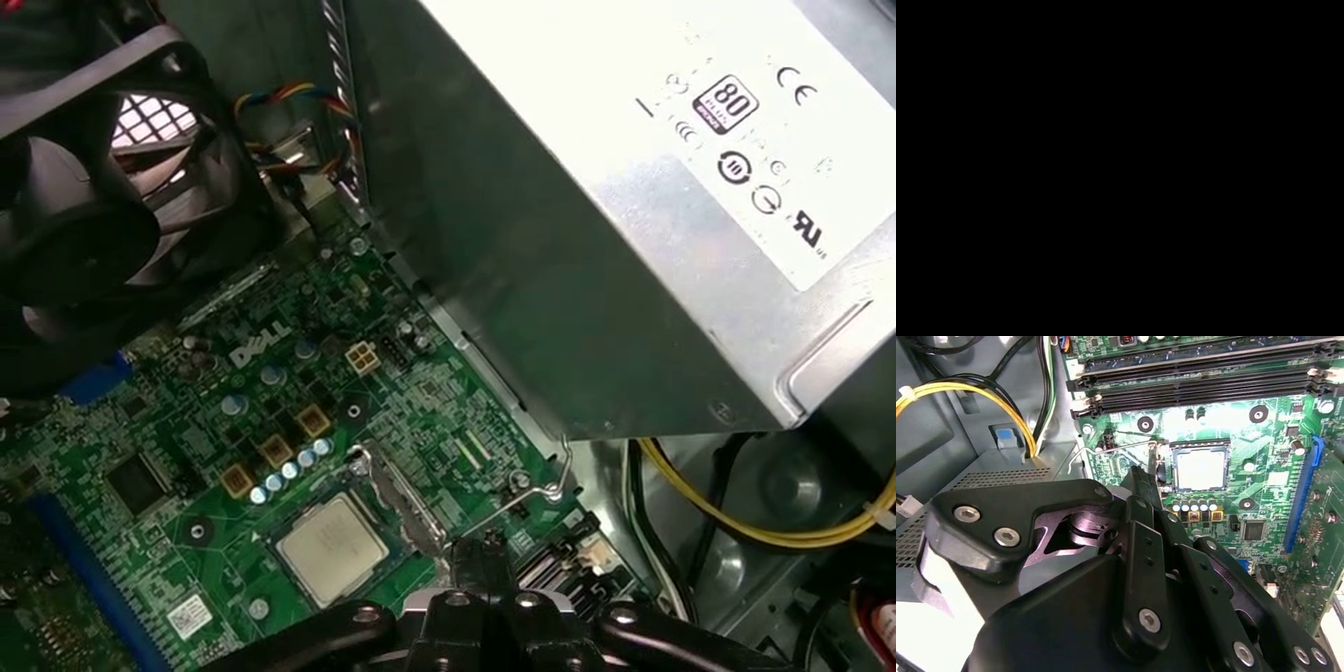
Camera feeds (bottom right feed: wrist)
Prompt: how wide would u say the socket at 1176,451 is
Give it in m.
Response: around 0.040 m

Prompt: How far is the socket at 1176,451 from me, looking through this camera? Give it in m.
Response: around 0.202 m

